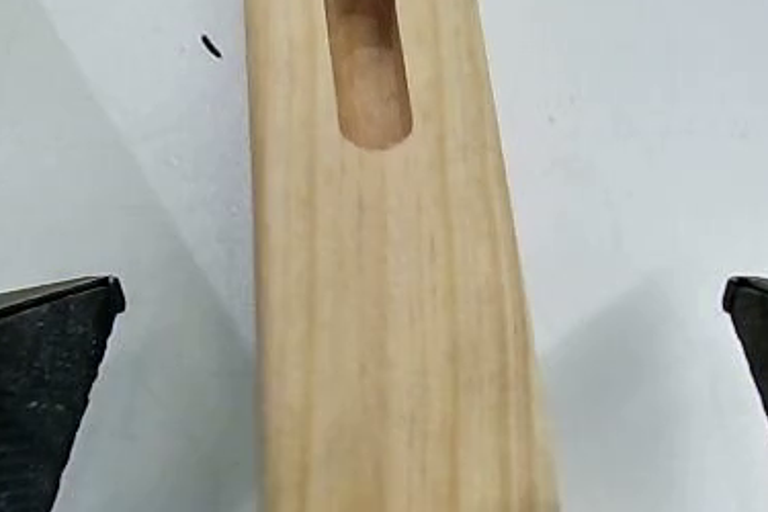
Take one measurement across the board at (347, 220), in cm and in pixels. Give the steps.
Physical span ≈ 3.7 cm
Edge pixels: (256, 223), (510, 215)
Span in pixels = √((510 - 256)² + (223 - 215)²) = 254 px
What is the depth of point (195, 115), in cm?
12.8
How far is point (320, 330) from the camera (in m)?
0.085
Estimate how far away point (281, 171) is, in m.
0.091
